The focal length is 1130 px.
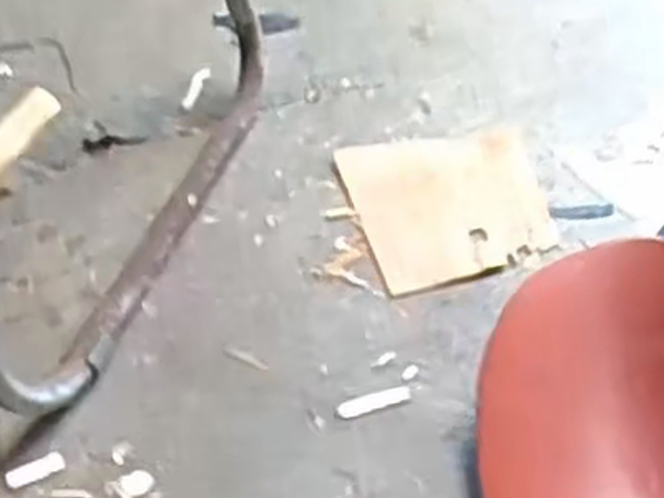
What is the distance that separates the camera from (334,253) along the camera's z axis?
869 mm

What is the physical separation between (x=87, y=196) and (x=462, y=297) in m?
0.321

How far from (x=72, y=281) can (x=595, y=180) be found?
0.414 m

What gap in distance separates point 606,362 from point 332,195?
0.292 meters

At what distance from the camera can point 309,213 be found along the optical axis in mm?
900

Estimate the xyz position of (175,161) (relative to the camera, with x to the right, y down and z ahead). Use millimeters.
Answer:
(-127, -71, 956)

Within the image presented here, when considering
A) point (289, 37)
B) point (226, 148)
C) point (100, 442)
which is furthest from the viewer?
point (289, 37)

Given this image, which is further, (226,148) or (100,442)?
(226,148)

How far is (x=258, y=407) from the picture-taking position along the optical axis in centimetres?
77.9

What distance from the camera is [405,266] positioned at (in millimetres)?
854

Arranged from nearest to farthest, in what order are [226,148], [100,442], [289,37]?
[100,442], [226,148], [289,37]

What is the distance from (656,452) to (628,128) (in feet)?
1.094

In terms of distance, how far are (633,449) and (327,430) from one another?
0.669 feet

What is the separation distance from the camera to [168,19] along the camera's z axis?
1.110 m

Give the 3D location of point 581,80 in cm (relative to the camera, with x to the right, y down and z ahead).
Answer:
(21.7, -14.5, 97.3)

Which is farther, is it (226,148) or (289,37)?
(289,37)

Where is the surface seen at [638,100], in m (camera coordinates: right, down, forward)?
(0.259, -0.125, 0.944)

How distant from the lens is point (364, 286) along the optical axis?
844 mm

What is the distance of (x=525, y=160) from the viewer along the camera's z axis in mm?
910

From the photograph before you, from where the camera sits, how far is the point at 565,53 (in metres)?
0.995

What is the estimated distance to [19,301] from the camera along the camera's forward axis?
2.815 feet

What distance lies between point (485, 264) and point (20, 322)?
342 millimetres
